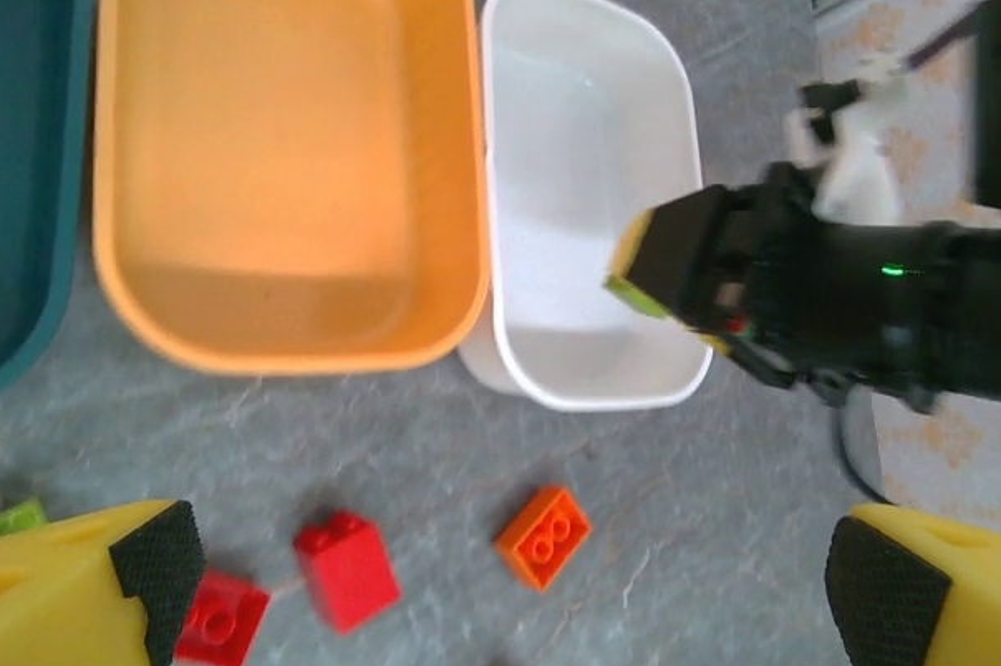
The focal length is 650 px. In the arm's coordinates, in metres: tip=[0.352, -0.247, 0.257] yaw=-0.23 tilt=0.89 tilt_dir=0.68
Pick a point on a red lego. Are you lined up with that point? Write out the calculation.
Red lego: at (348, 564)
Going straight down, the gripper lands at: (189, 469)
Gap right in the image ≈ 0.063 m
Gap up in the image ≈ -0.043 m
Image right, in the arm's axes = (cos(yaw), sin(yaw)) = (cos(-0.23), sin(-0.23)) = (0.974, -0.228)
Image up, in the arm's axes = (-sin(yaw), cos(yaw)) = (0.228, 0.974)
Move = gap right * image right + gap up * image up = 0.063 * (0.974, -0.228) + (-0.043) * (0.228, 0.974) = (0.052, -0.056) m
Target = tip + move = (0.352, -0.247) + (0.052, -0.056) = (0.404, -0.303) m
Distance to move = sqrt(0.052^2 + (-0.056)^2) = 0.076 m
Lined up (within 0.02 m)? 0.076 >= 0.02, so no
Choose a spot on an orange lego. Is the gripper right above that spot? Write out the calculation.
Orange lego: at (544, 534)
Going straight down, the gripper lands at: (189, 469)
Gap right in the image ≈ 0.181 m
Gap up in the image ≈ -0.041 m
Image right, in the arm's axes = (cos(yaw), sin(yaw)) = (cos(-0.23), sin(-0.23)) = (0.974, -0.228)
Image up, in the arm's axes = (-sin(yaw), cos(yaw)) = (0.228, 0.974)
Move = gap right * image right + gap up * image up = 0.181 * (0.974, -0.228) + (-0.041) * (0.228, 0.974) = (0.167, -0.081) m
Target = tip + move = (0.352, -0.247) + (0.167, -0.081) = (0.519, -0.328) m
Distance to move = sqrt(0.167^2 + (-0.081)^2) = 0.186 m
Lined up (within 0.02 m)? 0.186 >= 0.02, so no
